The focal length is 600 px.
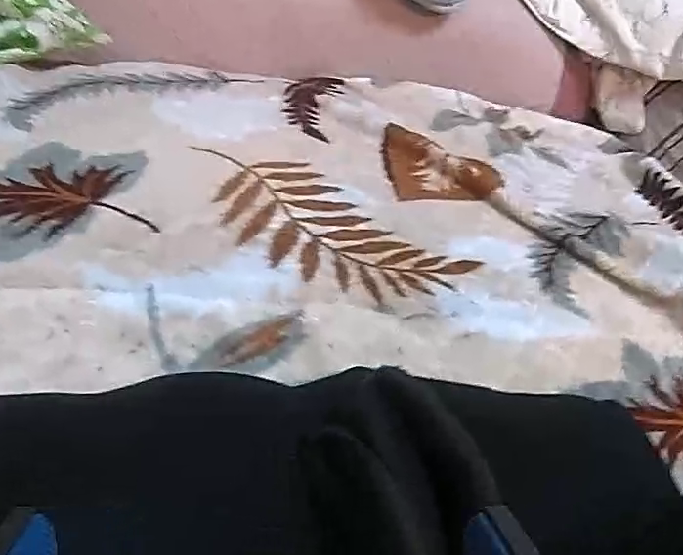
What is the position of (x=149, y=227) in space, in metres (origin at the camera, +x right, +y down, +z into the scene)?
(-0.103, -0.029, 0.316)

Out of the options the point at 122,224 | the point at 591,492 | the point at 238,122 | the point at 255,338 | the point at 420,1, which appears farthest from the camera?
the point at 420,1

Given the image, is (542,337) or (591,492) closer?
(591,492)

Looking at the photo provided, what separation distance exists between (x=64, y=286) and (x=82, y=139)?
0.540ft

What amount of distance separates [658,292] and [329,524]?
1.138 feet

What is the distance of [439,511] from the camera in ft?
0.52

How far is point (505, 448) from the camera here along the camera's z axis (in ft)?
0.61

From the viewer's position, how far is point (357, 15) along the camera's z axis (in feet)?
2.02

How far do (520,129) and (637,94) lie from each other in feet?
0.75

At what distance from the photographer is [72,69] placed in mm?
471

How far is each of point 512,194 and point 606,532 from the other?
1.163ft

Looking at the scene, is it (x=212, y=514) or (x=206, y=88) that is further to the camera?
(x=206, y=88)

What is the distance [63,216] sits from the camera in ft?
0.99

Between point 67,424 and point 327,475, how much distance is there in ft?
0.26

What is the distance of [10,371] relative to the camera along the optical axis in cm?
21.0

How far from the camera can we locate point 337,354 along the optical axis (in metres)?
0.28

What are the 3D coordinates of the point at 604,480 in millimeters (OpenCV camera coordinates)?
(96, 69, 193)

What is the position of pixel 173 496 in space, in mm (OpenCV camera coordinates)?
(-46, 60, 153)

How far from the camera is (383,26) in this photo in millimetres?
629

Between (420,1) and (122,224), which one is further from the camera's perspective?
(420,1)

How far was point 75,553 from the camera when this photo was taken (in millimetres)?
131

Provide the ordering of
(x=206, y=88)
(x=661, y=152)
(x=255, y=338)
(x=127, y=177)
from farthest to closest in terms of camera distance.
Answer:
(x=661, y=152) → (x=206, y=88) → (x=127, y=177) → (x=255, y=338)

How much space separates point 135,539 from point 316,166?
0.33m
